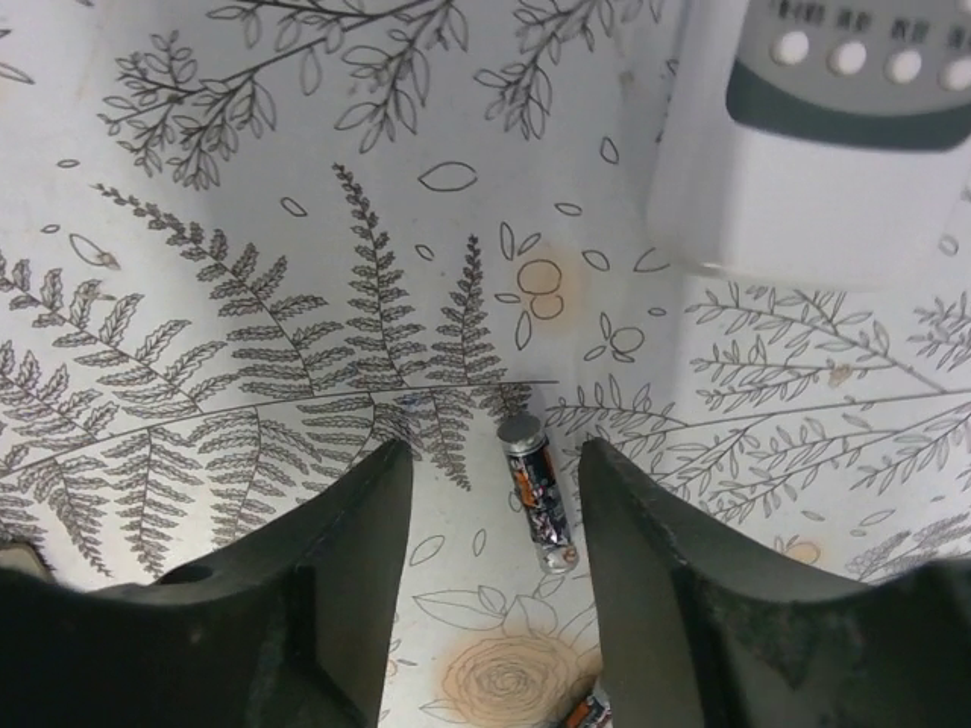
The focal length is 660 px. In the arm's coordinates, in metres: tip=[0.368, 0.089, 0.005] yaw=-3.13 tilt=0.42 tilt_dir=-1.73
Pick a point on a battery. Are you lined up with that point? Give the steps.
Battery: pixel (525, 440)
Where the gripper would land: (493, 447)
Gap right in the image ~ 0.007 m
Gap up in the image ~ 0.003 m
Image right, in the arm's axes = (cos(yaw), sin(yaw)) = (cos(-3.13), sin(-3.13)) = (-1.000, -0.012)
Image up, in the arm's axes = (-sin(yaw), cos(yaw)) = (0.012, -1.000)
Move = gap right * image right + gap up * image up = 0.007 * (-1.000, -0.012) + 0.003 * (0.012, -1.000) = (-0.007, -0.003) m
Target = tip + move = (0.368, 0.089) + (-0.007, -0.003) = (0.361, 0.086) m
Distance to move = sqrt((-0.007)**2 + (-0.003)**2) = 0.008 m
Lined up (within 0.02 m)? 0.008 < 0.02, so yes
